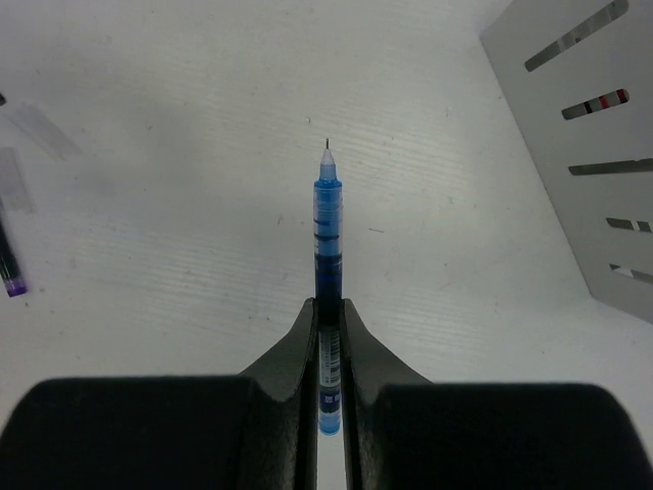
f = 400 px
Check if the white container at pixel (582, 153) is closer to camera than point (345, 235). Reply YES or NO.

YES.

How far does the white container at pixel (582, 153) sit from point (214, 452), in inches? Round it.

roughly 9 inches

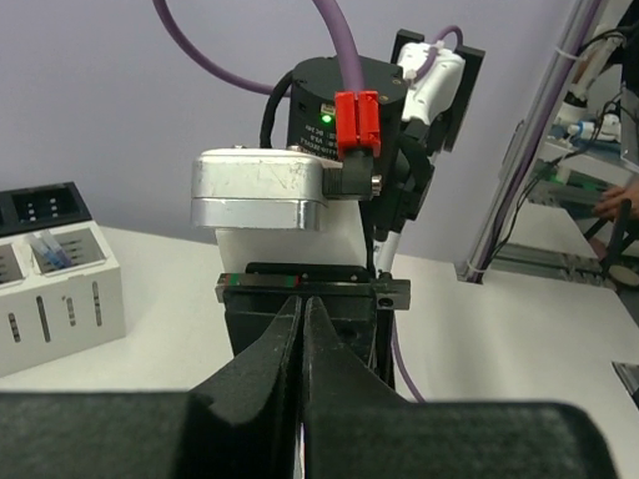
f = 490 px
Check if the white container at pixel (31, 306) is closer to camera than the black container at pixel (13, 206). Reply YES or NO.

YES.

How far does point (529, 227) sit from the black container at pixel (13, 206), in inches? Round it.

roughly 41 inches

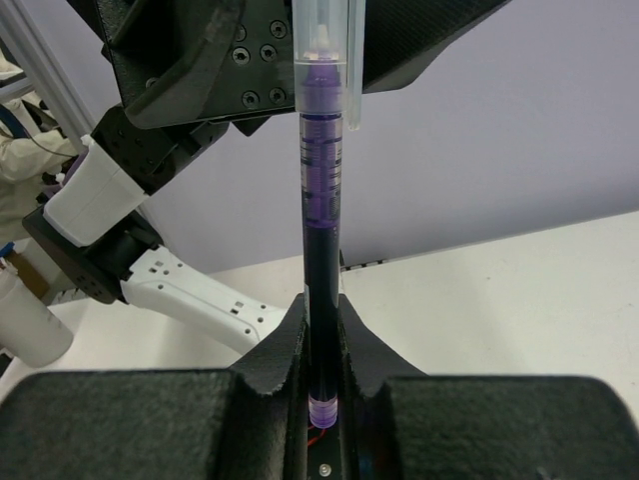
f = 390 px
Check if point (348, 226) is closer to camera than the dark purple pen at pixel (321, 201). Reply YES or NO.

NO.

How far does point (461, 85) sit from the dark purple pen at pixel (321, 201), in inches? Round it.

roughly 21 inches

